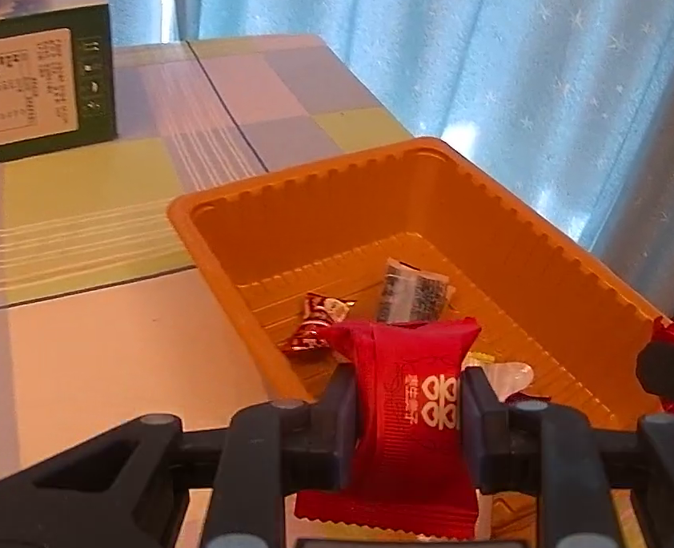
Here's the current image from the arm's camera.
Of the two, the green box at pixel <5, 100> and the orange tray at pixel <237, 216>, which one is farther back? Looks like the green box.
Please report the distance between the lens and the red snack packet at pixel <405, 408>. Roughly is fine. 14 cm or so.
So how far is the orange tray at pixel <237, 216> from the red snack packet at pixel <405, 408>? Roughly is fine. Around 25 cm, point to point.
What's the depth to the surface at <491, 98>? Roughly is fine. About 91 cm from the camera.
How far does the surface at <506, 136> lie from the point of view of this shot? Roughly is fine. The camera is 95 cm from the surface at <506, 136>.
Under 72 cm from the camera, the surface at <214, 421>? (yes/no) yes
